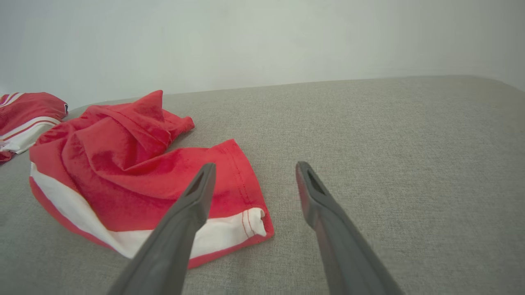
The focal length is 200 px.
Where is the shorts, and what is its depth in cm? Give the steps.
Pixel: (123, 172)
Endpoints: (56, 220), (240, 149)
Size in pixels = √((240 - 56)² + (220 - 149)²) = 197 px
Physical size ≈ 18.5 cm
Distance from the camera = focal length × physical size / size in pixels = 200 × 18.5 / 197 = 18.8 cm
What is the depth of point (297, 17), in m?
0.491
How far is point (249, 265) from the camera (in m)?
0.155
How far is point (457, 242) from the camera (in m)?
0.144
